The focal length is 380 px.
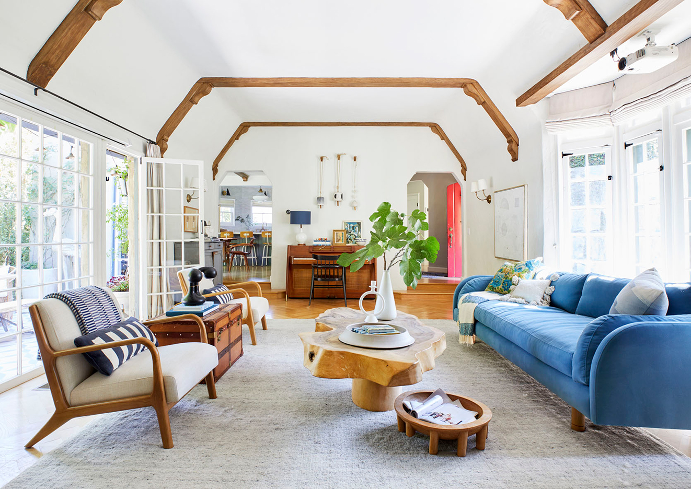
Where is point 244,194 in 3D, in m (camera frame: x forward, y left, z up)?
(12.28, 3.22, 1.61)

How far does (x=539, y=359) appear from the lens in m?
2.42

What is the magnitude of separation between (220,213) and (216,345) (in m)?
10.1

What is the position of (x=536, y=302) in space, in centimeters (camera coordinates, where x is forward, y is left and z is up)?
(347, -172, -52)

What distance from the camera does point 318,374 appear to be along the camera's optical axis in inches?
81.0

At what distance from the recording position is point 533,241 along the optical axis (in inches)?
186

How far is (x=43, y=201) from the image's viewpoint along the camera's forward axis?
3.03 meters

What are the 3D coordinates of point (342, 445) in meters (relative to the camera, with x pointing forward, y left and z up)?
(1.91, 0.01, -1.00)

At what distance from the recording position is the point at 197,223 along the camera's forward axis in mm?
5242

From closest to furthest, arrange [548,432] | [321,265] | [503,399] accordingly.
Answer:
[548,432] → [503,399] → [321,265]

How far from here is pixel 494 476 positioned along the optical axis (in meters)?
1.65

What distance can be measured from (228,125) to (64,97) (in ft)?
10.7

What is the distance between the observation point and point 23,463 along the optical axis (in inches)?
69.2

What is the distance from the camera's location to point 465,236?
6.96 meters

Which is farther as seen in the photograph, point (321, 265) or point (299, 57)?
point (321, 265)

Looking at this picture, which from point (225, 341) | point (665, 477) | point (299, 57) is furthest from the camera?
point (299, 57)

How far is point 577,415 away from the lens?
204 centimetres

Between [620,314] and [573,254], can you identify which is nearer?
[620,314]

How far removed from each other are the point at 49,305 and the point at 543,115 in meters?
4.81

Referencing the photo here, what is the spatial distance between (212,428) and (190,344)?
549mm

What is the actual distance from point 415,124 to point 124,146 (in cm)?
466

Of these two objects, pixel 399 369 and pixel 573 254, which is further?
pixel 573 254

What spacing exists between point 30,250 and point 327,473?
2.79 meters
